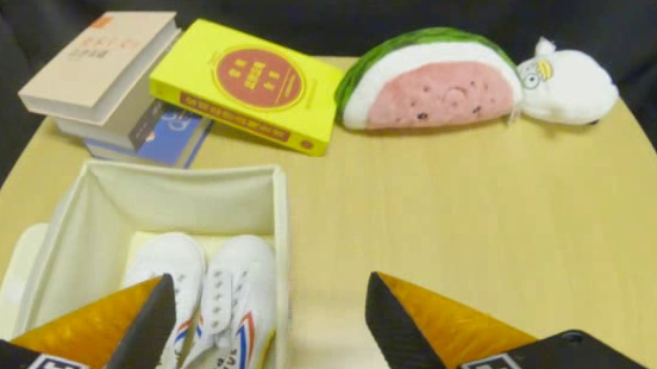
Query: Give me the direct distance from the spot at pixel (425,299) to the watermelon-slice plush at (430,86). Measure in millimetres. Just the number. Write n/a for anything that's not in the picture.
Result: 448
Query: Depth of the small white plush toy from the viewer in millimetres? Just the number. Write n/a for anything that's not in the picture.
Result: 530
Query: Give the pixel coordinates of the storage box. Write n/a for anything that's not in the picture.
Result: (156,192)
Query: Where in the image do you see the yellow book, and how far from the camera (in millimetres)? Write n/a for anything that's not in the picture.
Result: (249,83), 522 mm
